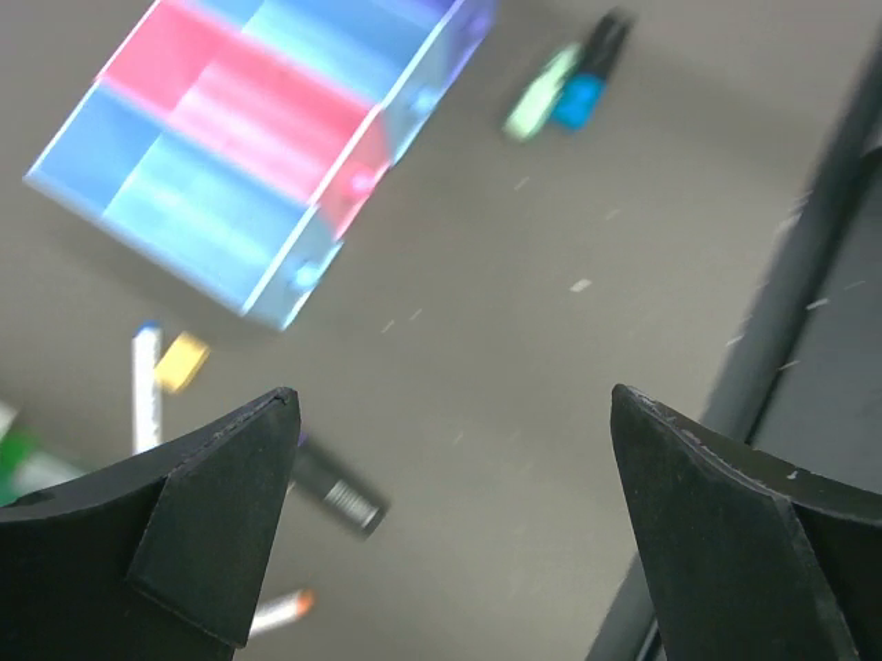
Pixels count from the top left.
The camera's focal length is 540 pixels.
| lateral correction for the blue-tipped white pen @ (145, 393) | left: 21.1 centimeters |
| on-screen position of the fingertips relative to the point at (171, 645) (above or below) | above |
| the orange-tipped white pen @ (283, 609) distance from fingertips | 27.3 centimeters |
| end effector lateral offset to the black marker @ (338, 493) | left: 7.4 centimeters |
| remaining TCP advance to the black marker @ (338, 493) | 6.4 centimeters |
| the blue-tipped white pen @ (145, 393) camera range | 36.8 centimeters |
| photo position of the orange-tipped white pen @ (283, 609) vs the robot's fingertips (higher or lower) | lower |
